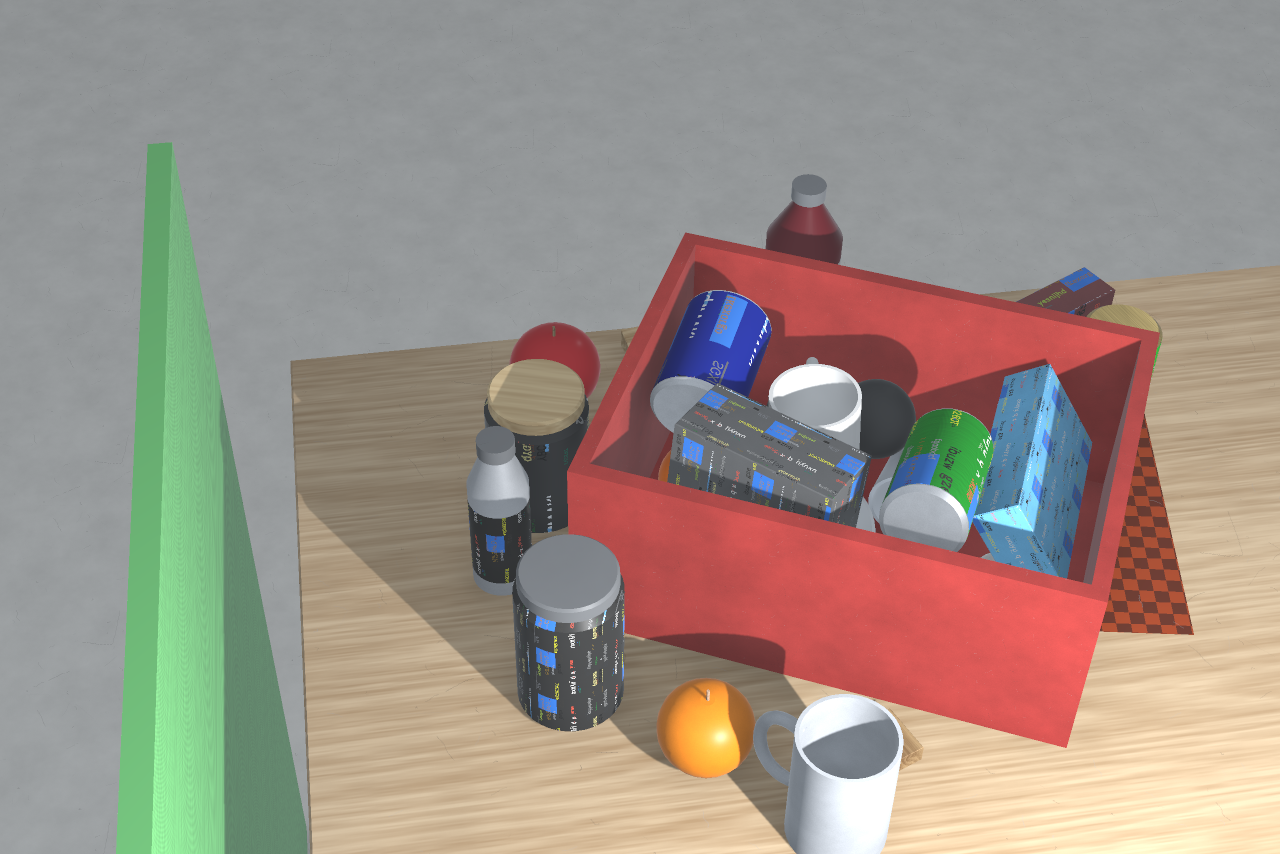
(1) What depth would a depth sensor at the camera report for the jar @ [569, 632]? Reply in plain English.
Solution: About 4.4 feet from the camera.
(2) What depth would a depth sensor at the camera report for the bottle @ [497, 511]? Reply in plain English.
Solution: About 4.8 feet from the camera.
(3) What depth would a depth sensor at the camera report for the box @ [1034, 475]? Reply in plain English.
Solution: About 4.8 feet from the camera.
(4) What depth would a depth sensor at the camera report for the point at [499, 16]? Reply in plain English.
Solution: About 11.7 feet from the camera.
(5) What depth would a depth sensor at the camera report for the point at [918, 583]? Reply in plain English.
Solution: About 4.5 feet from the camera.
